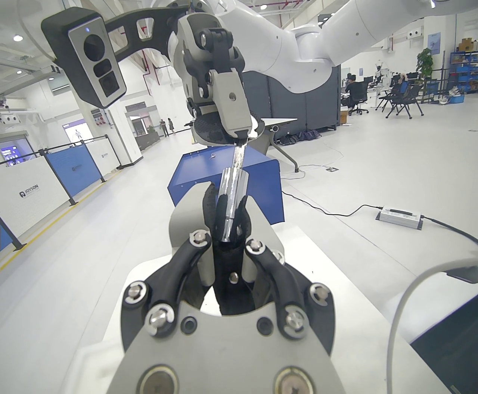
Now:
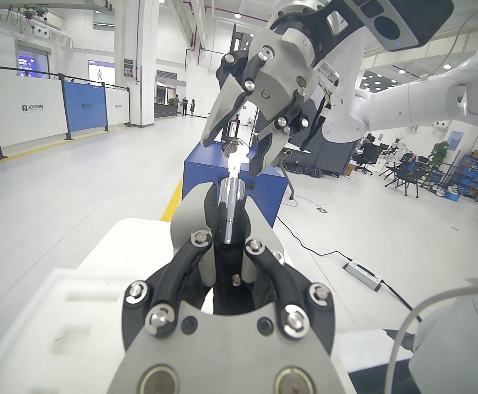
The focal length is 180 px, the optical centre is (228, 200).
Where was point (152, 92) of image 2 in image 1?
[129, 128]
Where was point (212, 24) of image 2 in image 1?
hidden
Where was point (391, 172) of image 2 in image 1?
[386, 101]
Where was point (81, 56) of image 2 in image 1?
[55, 124]
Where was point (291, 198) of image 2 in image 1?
[297, 171]
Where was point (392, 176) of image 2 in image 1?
[389, 105]
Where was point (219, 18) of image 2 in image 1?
hidden
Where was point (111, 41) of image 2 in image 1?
[73, 99]
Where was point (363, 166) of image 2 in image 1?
[356, 107]
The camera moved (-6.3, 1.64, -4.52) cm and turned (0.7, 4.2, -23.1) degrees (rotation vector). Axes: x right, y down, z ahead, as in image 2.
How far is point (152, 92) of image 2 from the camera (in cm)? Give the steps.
Match in image 1: (129, 128)
Lens distortion: small
Corrected for the turn = (129, 128) rotated by (-0.7, -4.2, 23.1) degrees = (150, 91)
Shift in x = 150 - 152 = -2 px, too small to triangulate
Depth ~ 566.3 cm
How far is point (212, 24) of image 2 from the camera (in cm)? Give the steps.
Match in image 1: hidden, so can't triangulate
Depth ~ 609.7 cm
